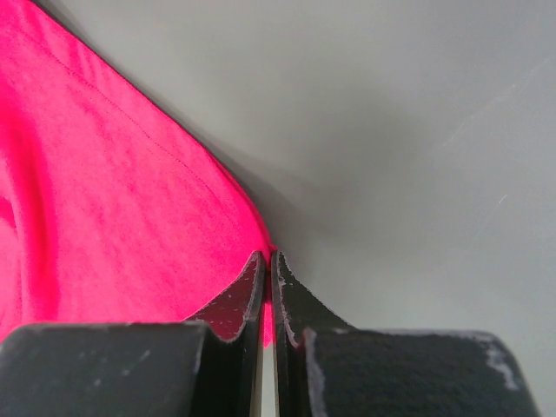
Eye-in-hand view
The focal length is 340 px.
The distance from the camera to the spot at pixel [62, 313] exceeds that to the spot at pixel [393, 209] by eight centimetres.
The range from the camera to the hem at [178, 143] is eighteen centimetres.
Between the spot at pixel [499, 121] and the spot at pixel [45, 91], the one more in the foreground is the spot at pixel [499, 121].
